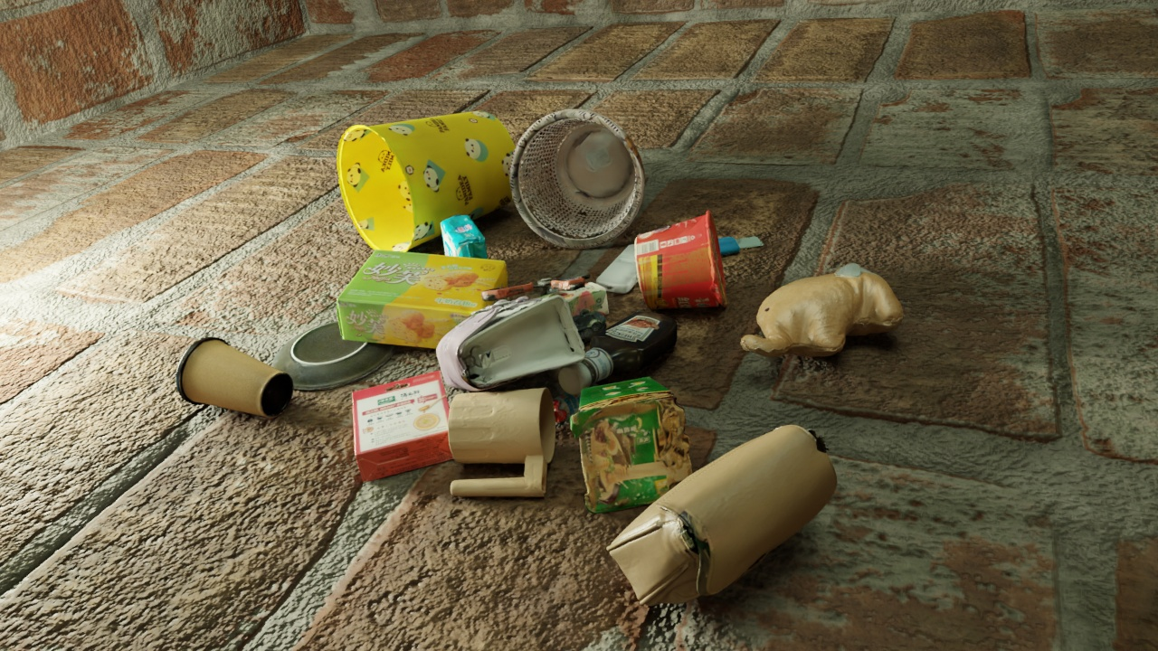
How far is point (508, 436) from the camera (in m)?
0.873
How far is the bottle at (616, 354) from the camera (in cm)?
103.6
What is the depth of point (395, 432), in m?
0.962
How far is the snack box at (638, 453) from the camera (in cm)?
87.9
